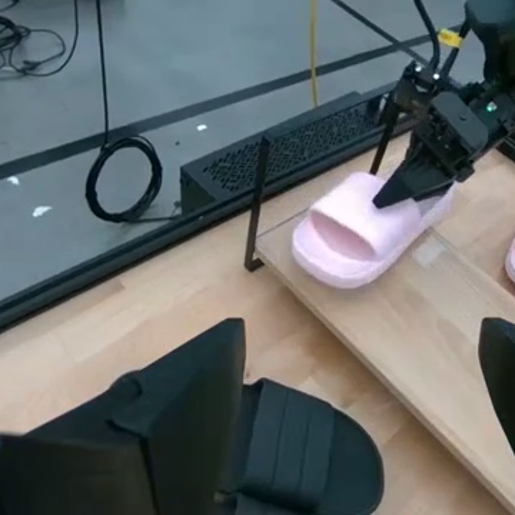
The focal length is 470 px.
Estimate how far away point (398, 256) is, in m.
0.477
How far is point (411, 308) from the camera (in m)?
0.486
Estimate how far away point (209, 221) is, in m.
0.544
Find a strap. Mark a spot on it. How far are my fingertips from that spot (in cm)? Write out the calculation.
Where the fingertips would meet: at (368, 343), depth ≈ 11.0 cm
Strap: at (285, 477), depth ≈ 34.6 cm
Forward = object depth - fingertip depth = 34.6 - 11.0 = 23.6 cm
Right of the fingertips ≈ -4.0 cm
Down from the fingertips ≈ 14.2 cm
Distance = √(forward² + right² + down²) = √(23.6² + (-4.0)² + 14.2²) = 27.8 cm
